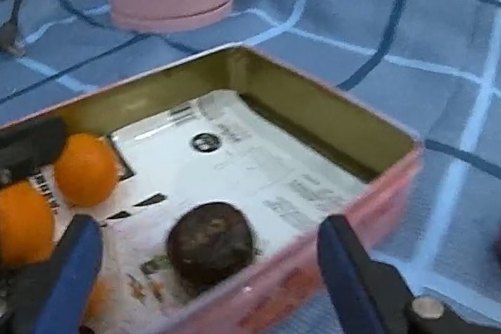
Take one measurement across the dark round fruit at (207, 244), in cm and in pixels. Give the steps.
Actual size ~ 3.8 cm
Edges: (171, 266), (248, 221)
Size in the image = sqrt((248 - 171)**2 + (266 - 221)**2) = 89 px
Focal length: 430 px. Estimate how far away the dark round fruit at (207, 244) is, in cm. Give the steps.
Distance from the camera = focal length * actual size / size in the image = 430 * 3.8 / 89 = 18.4 cm
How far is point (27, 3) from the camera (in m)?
0.47
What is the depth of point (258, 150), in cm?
26.1
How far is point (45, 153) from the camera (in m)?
0.15
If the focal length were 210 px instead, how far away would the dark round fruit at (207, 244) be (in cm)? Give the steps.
Distance from the camera = focal length * actual size / size in the image = 210 * 3.8 / 89 = 9.0 cm
